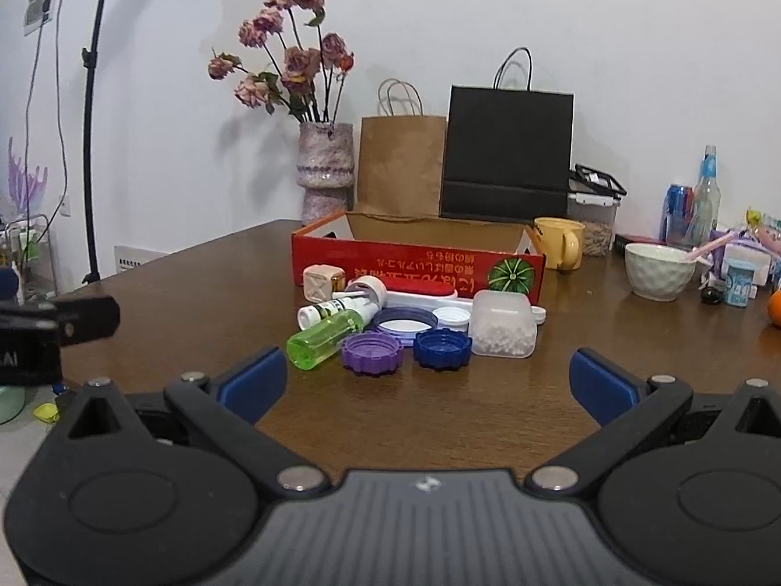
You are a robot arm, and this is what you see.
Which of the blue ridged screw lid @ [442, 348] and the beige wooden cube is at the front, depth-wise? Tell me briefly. the blue ridged screw lid
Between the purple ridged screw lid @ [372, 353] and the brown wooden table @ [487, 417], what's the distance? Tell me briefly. About 11.2 centimeters, straight-line.
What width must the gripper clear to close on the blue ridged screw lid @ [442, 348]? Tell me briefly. roughly 5.1 centimeters
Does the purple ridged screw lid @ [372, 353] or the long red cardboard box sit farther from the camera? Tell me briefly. Looks like the long red cardboard box.
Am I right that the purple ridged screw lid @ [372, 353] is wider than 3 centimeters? yes
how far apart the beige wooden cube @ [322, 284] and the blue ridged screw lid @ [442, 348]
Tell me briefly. Somewhere around 19.3 centimeters.
